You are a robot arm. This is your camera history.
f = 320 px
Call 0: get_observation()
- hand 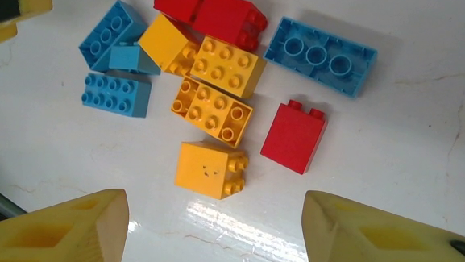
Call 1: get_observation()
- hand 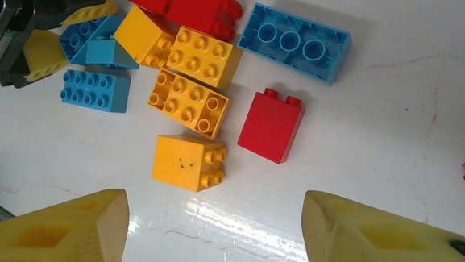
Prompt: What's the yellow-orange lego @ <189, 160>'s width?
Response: Approximately 0.034m

